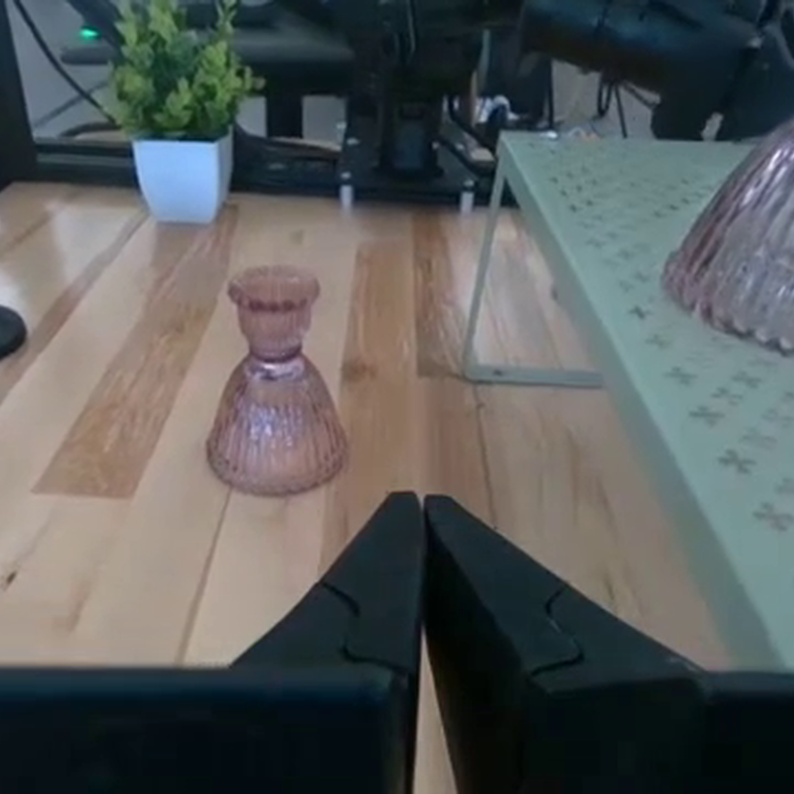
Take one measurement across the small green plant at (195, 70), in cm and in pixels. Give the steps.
Actual size ~ 9.9 cm
Edges: (113, 70), (250, 70)
Size in the image = 250 - 113 = 137 px
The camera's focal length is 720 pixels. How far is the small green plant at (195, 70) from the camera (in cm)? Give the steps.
Depth = focal length * actual size / size in the image = 720 * 9.9 / 137 = 52.0 cm
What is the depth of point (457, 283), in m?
0.52
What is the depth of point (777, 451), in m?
0.15
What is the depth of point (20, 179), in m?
0.65
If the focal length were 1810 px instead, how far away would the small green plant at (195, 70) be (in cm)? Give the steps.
Depth = focal length * actual size / size in the image = 1810 * 9.9 / 137 = 130.8 cm
